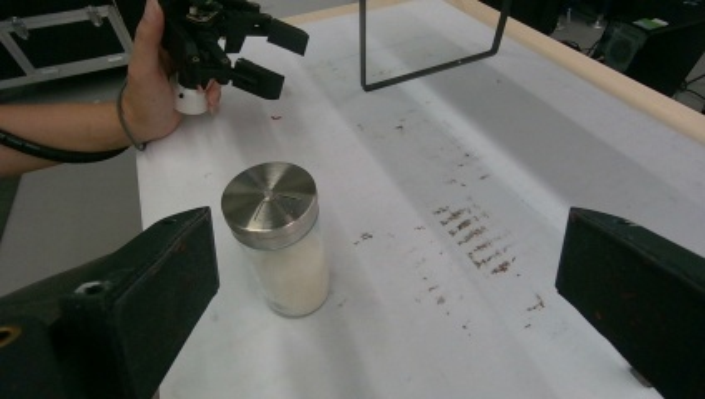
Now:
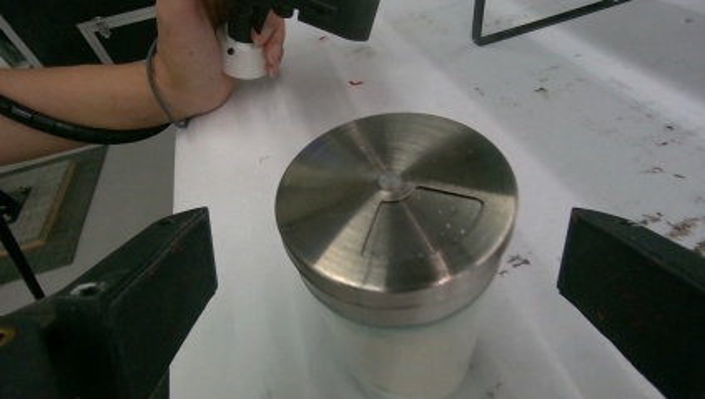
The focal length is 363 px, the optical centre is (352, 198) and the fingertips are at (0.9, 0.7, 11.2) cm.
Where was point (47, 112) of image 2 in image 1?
[33, 140]
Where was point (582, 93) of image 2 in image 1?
[424, 131]
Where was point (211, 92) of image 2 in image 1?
[166, 124]
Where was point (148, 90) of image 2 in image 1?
[118, 124]
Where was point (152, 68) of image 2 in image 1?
[121, 109]
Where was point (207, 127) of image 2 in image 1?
[162, 150]
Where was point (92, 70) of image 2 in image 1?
[70, 108]
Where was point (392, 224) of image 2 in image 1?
[271, 209]
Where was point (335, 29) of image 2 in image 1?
[255, 91]
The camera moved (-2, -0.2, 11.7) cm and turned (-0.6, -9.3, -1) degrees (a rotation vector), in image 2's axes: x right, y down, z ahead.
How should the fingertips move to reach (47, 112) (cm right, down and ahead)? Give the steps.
Same point in image 1: (33, 140)
Lens distortion: small
With the camera's turn undone = (33, 140) rotated by (0.6, 9.3, 1) degrees = (126, 138)
Shift in x = 126 - 47 = 79 px
Pixels from centre = 126 - 352 = -226 px
Depth = (focal length × move right - pixels from centre × move ahead) / shift = (363 × (-2) - (-226) × 11.7) / 79 = (-726 - (-2644.2)) / 79 = 1918.2 / 79 = 24.3 cm
Right of the camera ≈ -20.7 cm
Down from the camera ≈ -5.9 cm
From the fingertips = (right, down, depth) - fingertips = (-20.7, -5.9, 24.3) - (0.9, 0.7, 11.2) = (-21.6, -6.6, 13.1) cm
Is that point where the fingertips would close? no
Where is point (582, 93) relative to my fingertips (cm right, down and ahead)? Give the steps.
Same point in image 1: (424, 131)
Lens distortion: small
With the camera's turn undone = (424, 131) rotated by (0.6, 9.3, 1) degrees = (489, 126)
Shift in x = 489 - 582 = -93 px
Pixels from centre = 489 - 352 = 137 px
Depth = (focal length × move right - pixels from centre × move ahead) / shift = (363 × (-2) - 137 × 11.7) / (-93) = (-726 - 1602.9) / (-93) = -2328.9 / (-93) = 25.0 cm
Right of the camera ≈ 16.0 cm
Down from the camera ≈ -7.4 cm
From the fingertips = (right, down, depth) - fingertips = (16.0, -7.4, 25.0) - (0.9, 0.7, 11.2) = (15.1, -8.1, 13.8) cm
Is that point where the fingertips would close? no
